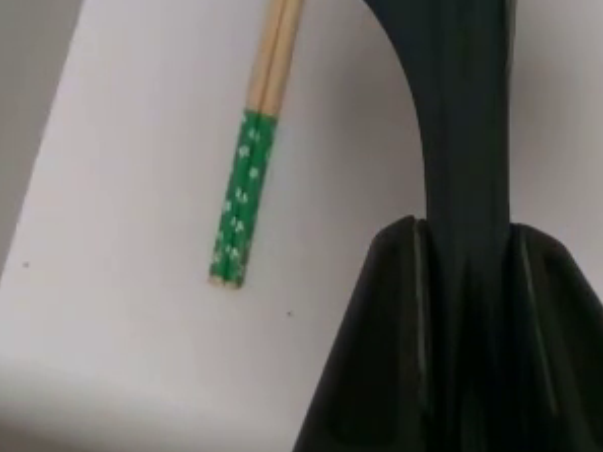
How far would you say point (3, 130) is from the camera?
280 mm

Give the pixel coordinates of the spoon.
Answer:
(439, 39)

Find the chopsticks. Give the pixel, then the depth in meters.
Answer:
(260, 142), 0.290 meters

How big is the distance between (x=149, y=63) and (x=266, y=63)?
0.165 ft

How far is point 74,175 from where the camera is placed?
0.995ft

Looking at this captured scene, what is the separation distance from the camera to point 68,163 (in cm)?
30.4

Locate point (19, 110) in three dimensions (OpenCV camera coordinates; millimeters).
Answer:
(-109, -45, 286)

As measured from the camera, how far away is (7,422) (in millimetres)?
303

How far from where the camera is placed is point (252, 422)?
0.288 meters

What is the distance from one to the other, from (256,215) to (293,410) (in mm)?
85

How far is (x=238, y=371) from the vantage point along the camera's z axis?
29.1 cm

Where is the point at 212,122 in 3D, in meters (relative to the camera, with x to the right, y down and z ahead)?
(-0.037, -0.044, 0.298)

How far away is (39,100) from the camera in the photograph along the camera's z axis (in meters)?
0.296

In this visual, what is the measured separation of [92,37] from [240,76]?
2.50 inches

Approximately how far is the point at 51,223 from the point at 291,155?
0.105 m

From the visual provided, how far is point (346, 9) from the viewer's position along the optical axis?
11.51 inches
